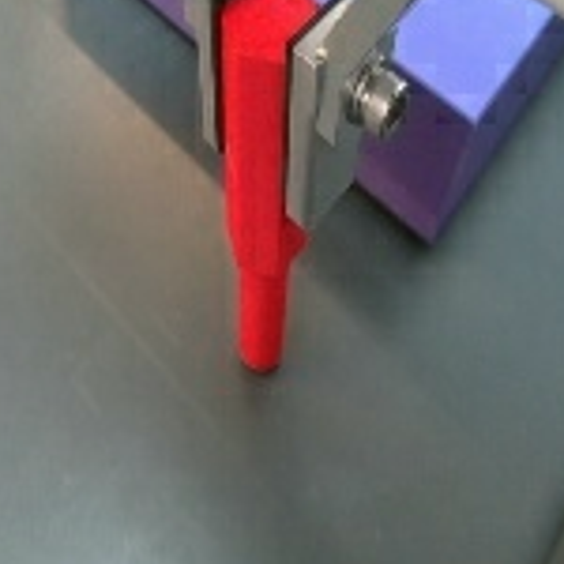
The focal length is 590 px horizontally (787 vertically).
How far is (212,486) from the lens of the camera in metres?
0.185

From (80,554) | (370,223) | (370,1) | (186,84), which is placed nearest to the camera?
(370,1)

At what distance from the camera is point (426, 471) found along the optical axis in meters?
0.193

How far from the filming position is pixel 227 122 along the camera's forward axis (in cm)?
14.1

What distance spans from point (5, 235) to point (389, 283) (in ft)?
0.477

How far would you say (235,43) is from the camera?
0.125m

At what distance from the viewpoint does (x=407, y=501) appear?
0.188 m

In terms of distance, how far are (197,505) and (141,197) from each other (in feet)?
0.312

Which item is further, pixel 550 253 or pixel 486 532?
pixel 550 253

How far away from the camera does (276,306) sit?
0.186 meters

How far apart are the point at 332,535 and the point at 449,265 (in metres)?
0.091

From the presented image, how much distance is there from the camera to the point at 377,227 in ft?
0.759

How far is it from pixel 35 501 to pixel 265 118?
0.116m

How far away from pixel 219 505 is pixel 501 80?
13.4 cm

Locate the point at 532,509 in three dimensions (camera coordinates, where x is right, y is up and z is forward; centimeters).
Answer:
(7.9, -5.4, 19.1)

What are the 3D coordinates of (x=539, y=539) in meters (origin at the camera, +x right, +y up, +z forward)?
(0.080, -0.060, 0.187)

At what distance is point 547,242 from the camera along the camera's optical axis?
0.235 metres

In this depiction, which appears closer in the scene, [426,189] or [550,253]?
[426,189]

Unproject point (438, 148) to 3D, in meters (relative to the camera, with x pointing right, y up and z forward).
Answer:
(0.051, 0.033, 0.196)

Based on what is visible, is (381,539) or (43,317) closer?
(381,539)

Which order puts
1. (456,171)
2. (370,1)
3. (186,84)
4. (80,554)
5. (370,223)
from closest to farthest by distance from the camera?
1. (370,1)
2. (80,554)
3. (456,171)
4. (370,223)
5. (186,84)

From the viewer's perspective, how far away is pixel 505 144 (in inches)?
10.02

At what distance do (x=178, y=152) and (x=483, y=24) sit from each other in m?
0.119
